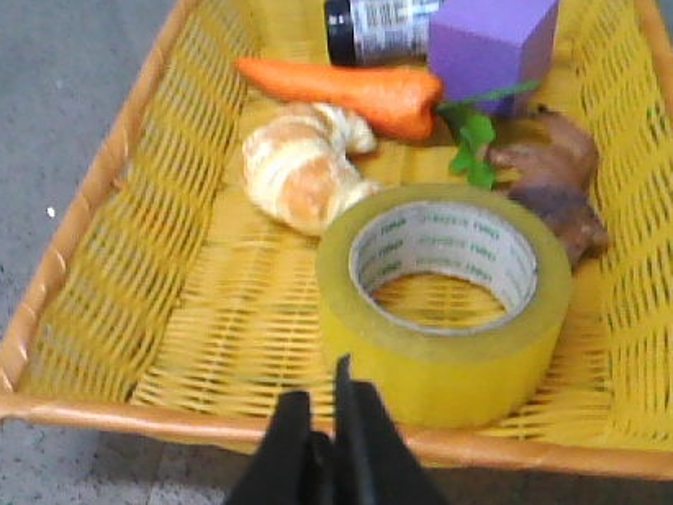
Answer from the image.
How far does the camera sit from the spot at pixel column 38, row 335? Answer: 0.324 metres
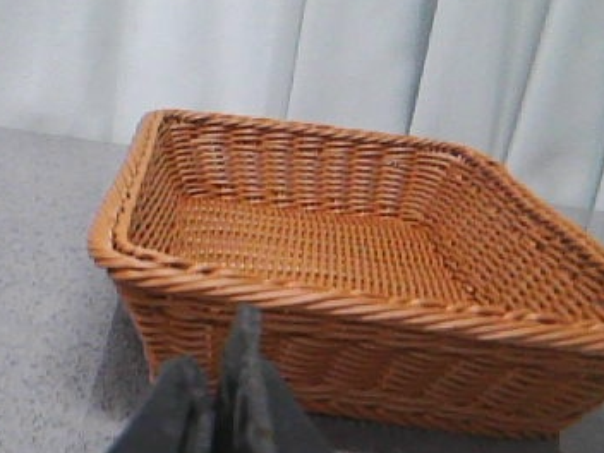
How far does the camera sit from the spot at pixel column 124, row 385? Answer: 0.347 metres
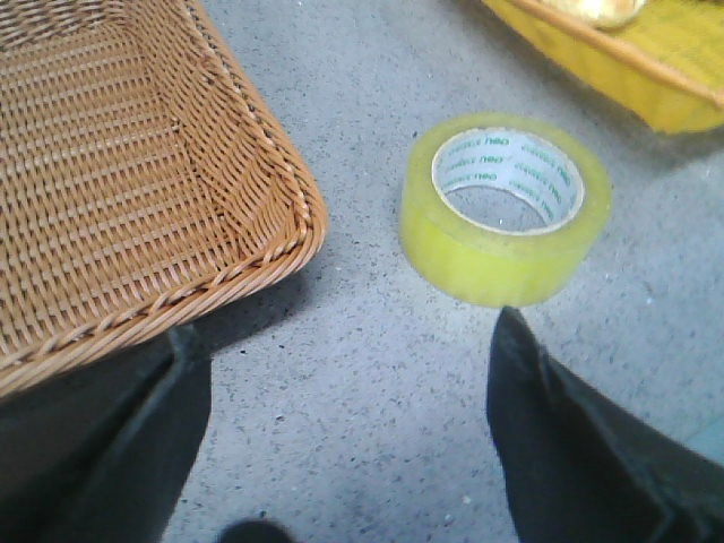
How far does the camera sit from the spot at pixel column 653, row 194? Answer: 0.364 metres
